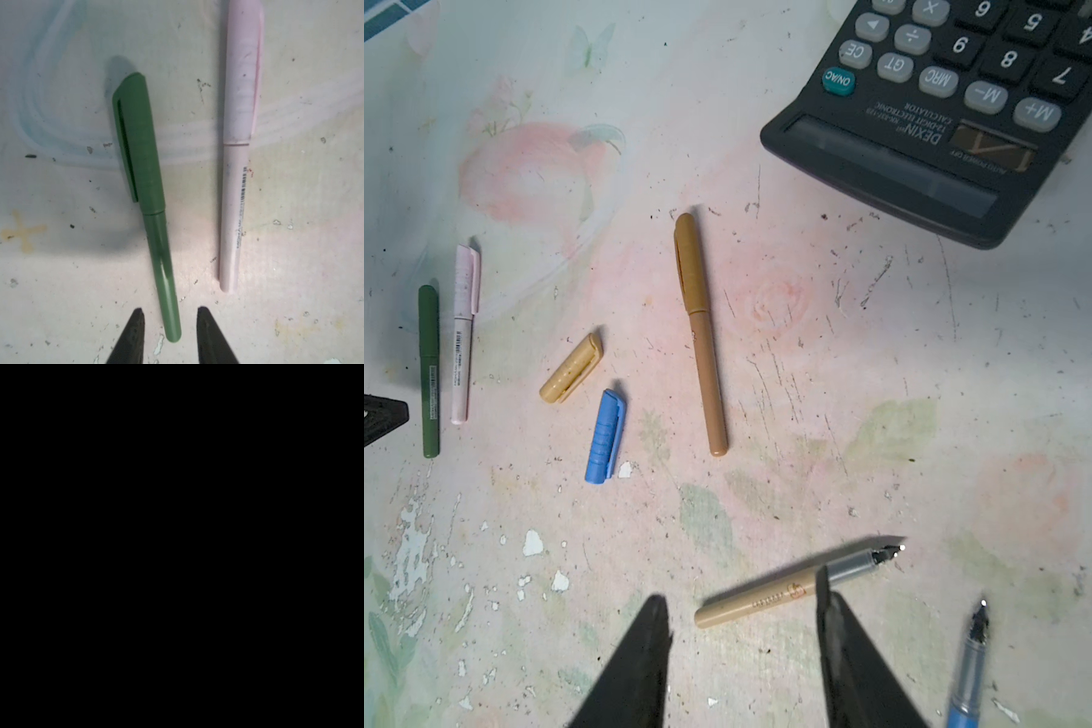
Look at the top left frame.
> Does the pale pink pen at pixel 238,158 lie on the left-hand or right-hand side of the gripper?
Right
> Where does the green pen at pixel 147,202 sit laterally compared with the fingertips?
Left by 0.010 meters
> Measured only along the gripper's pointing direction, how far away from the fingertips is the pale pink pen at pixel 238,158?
0.037 meters
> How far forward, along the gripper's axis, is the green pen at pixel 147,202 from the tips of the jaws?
0.029 meters
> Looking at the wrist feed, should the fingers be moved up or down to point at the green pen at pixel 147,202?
Up
